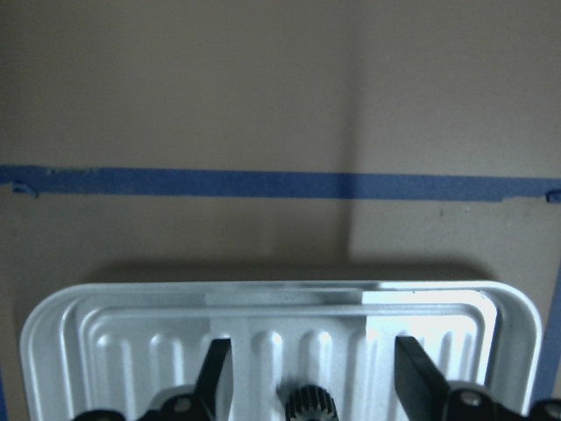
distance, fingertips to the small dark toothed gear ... 0.022 meters
